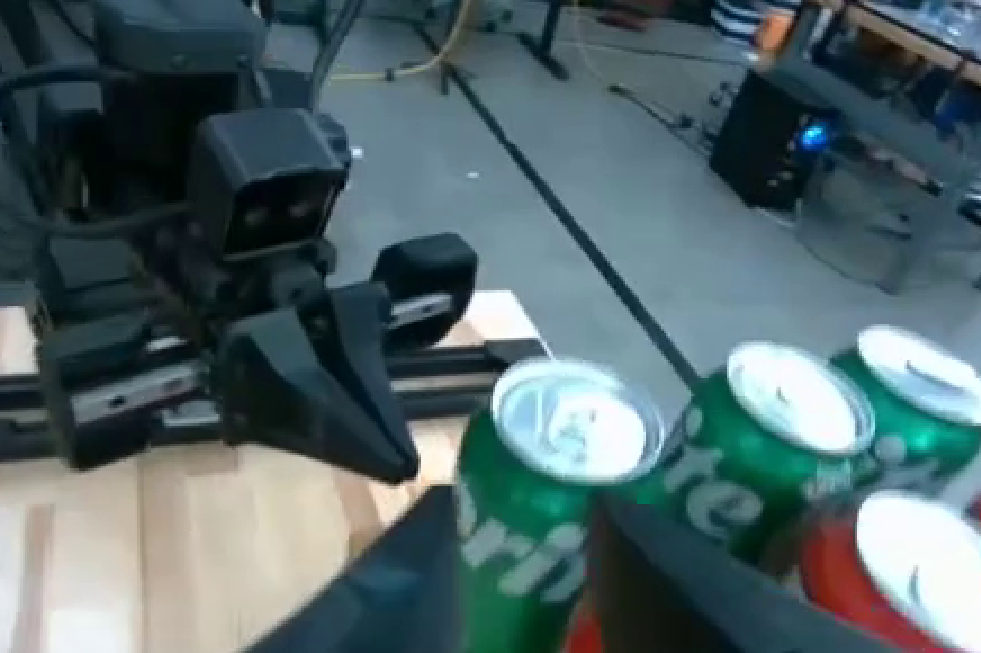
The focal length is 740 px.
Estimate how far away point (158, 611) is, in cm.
45.7
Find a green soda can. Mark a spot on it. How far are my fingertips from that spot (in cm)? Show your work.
Where the fingertips would meet: pixel (539, 523), depth ~ 10.9 cm
Green soda can: pixel (777, 419), depth ~ 24.6 cm
Ahead = object depth - fingertip depth = 24.6 - 10.9 = 13.7 cm
Right of the fingertips ~ 9.3 cm
Down from the fingertips ~ -1.1 cm
Straight-line distance = sqrt(ahead**2 + right**2 + down**2) = sqrt(13.7**2 + 9.3**2 + (-1.1)**2) = 16.6 cm
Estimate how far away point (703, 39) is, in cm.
509.7
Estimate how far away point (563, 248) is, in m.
2.661
